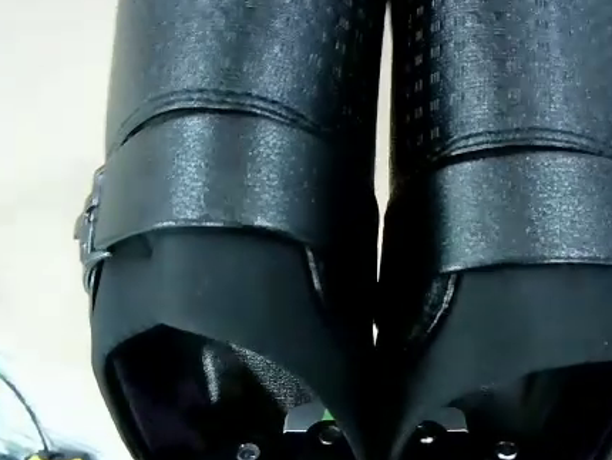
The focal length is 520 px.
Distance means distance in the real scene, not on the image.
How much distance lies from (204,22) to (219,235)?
0.06m

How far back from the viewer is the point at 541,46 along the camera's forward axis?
11.7 cm

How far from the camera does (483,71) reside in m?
0.12

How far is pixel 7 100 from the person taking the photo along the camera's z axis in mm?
395

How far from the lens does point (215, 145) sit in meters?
0.12

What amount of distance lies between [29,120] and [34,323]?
0.18 m

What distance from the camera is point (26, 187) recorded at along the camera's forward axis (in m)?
0.40

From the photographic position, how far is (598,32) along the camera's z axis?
0.387 feet

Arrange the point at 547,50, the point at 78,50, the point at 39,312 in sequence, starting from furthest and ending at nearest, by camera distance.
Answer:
the point at 39,312, the point at 78,50, the point at 547,50

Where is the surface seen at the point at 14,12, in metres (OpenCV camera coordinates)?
(-0.264, -0.192, 0.381)

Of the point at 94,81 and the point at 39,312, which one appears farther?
the point at 39,312

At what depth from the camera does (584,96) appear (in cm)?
11.7

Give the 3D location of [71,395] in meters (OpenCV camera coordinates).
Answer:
(-0.305, 0.209, 0.597)

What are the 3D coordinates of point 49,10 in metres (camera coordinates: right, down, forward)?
(-0.221, -0.183, 0.373)

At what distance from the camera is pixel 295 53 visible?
127mm

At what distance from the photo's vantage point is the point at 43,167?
0.40 metres

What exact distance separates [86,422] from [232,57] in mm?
618

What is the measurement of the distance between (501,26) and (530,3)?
1.1 cm

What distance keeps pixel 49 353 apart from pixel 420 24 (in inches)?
16.86

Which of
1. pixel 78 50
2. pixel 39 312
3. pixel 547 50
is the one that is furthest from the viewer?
pixel 39 312

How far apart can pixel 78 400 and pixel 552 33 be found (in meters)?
0.66

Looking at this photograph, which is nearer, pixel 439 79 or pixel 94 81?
pixel 439 79

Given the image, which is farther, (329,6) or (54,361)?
(54,361)
